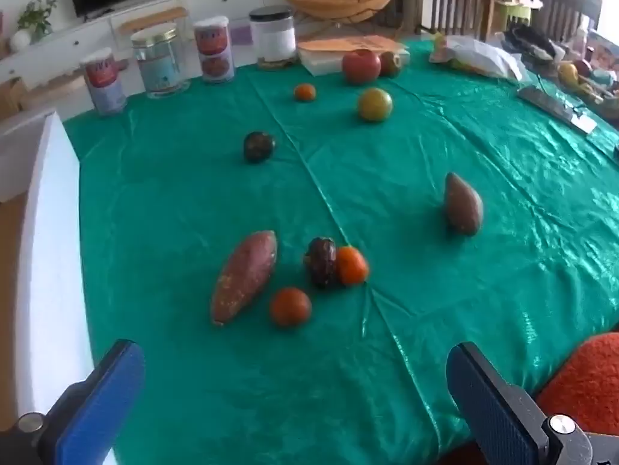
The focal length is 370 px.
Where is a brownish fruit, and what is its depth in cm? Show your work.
Pixel: (249, 267)
Edge pixels: (214, 322), (272, 231)
Span in pixels = sqrt((272 - 214)^2 + (322 - 231)^2) = 108 px
Real span: about 9.2 cm
Distance = focal length * real span / span in pixels = 370 * 9.2 / 108 = 31.5 cm
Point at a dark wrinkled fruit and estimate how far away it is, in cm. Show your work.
Pixel: (322, 251)
Edge pixels: (319, 238), (321, 288)
Span in pixels = sqrt((321 - 319)^2 + (288 - 238)^2) = 50 px
Real span: about 4.1 cm
Distance = focal length * real span / span in pixels = 370 * 4.1 / 50 = 30.3 cm
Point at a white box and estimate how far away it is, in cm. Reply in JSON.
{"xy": [15, 161], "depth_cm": 40.9}
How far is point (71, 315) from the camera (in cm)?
27.2
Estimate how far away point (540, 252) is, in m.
0.32
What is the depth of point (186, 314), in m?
0.31
